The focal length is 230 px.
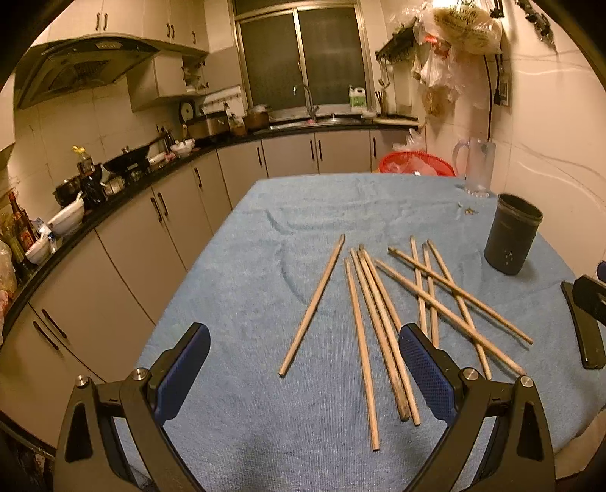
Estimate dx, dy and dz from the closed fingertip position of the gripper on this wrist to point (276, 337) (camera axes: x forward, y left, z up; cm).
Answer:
(9.5, 2.6, -4.4)

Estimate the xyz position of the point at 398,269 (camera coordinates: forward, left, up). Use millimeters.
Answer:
(286, -125, -12)

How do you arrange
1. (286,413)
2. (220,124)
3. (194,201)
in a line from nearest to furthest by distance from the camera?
1. (286,413)
2. (194,201)
3. (220,124)

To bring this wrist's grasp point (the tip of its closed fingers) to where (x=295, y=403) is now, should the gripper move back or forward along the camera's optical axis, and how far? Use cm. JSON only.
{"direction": "forward", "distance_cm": 3.6}

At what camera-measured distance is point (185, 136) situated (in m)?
1.43

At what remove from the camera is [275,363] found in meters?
0.20

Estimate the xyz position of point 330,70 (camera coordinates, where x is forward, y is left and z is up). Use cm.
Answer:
(154.1, -24.3, 167.1)

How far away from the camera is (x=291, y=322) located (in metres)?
0.24

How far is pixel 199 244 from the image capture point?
1354 mm

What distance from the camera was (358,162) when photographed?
1.45m

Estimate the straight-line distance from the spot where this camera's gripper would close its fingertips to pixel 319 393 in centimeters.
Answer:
9.0

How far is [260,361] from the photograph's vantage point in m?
0.20

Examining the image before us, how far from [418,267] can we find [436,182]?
40.4 cm

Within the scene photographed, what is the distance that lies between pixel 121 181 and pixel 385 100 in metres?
1.95

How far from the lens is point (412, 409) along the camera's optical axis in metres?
0.14

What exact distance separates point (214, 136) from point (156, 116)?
0.64 m

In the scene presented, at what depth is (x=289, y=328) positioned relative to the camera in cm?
23.4

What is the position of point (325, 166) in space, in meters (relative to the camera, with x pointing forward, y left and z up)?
(1.498, -0.155, 0.640)

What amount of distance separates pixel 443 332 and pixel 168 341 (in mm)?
303

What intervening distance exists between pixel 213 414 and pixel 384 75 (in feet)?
7.13

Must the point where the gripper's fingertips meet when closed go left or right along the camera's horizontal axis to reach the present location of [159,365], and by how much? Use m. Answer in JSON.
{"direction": "left", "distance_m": 0.053}

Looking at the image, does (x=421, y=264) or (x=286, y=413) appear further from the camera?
(x=421, y=264)

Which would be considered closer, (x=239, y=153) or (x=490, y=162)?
(x=490, y=162)

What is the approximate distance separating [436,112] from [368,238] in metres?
1.04

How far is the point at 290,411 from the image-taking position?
0.530 ft

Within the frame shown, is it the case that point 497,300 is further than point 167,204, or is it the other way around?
point 167,204

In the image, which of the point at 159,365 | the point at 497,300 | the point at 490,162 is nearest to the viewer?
the point at 159,365
